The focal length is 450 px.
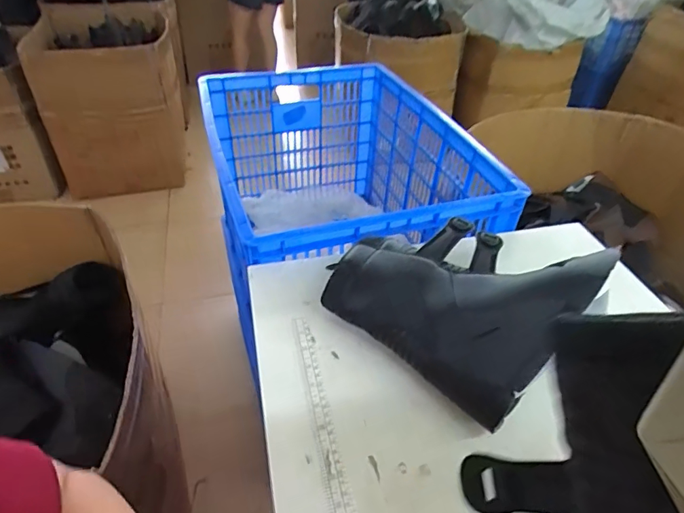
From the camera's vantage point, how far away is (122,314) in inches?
41.68

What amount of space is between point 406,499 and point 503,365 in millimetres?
161

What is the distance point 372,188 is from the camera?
1424mm

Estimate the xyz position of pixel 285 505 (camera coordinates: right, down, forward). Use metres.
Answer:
(-0.053, 0.233, 0.424)

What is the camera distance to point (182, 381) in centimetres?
176.9

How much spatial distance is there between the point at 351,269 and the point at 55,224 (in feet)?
2.599

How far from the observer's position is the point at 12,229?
100.6 centimetres

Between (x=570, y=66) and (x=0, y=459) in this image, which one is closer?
(x=0, y=459)

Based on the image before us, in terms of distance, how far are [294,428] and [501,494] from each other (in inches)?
9.77

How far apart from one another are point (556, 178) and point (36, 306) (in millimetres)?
1508

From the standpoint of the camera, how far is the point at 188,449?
1280 mm

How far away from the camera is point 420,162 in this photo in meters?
1.175

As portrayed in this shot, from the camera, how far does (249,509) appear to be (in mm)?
1148

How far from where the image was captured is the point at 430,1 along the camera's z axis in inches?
86.16

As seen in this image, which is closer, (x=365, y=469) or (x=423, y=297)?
(x=365, y=469)

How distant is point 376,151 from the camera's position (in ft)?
4.613

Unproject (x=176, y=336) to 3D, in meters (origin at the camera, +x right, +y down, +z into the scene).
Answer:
(-0.653, 0.314, 1.787)

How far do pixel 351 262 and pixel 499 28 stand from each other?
6.947ft

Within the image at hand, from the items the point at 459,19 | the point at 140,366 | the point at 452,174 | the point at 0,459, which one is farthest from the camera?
the point at 459,19

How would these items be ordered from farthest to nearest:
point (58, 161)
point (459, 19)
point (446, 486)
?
point (459, 19) > point (58, 161) > point (446, 486)

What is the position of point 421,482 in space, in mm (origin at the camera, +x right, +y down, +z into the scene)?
(76, 216, 434)

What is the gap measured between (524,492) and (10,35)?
2.612 metres
